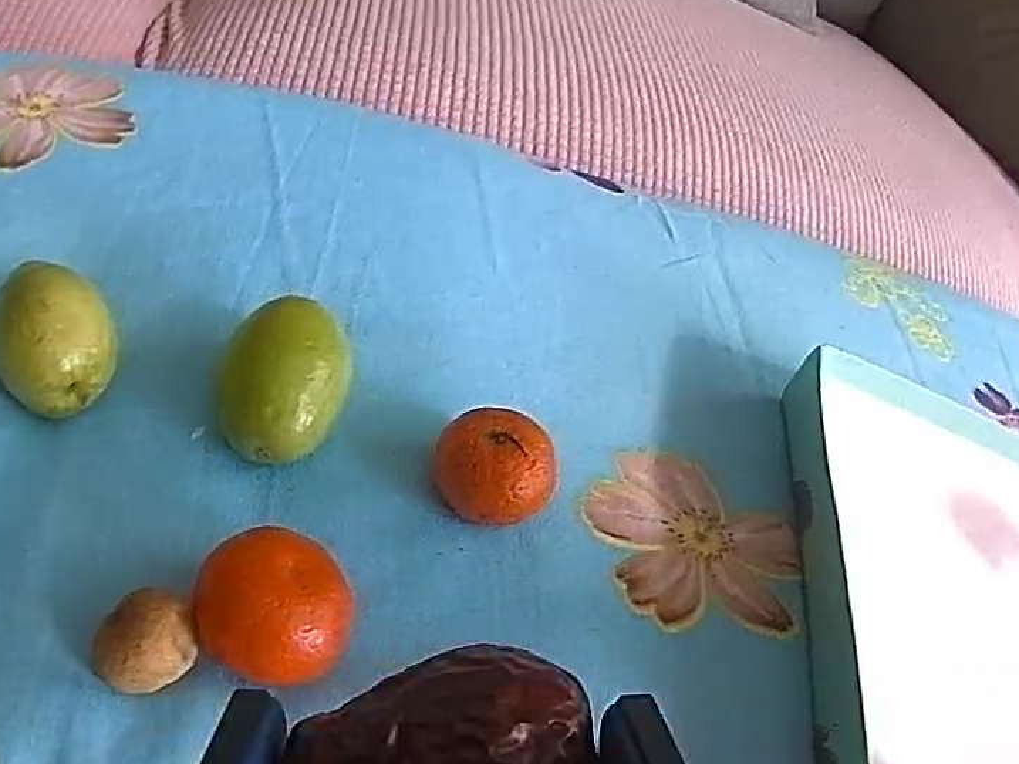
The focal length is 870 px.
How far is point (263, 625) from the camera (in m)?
0.195
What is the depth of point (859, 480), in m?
0.313
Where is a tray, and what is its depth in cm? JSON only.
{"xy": [958, 543], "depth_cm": 31.1}
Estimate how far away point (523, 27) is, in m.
0.499
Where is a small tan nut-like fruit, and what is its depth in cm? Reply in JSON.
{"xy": [145, 645], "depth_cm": 19.0}
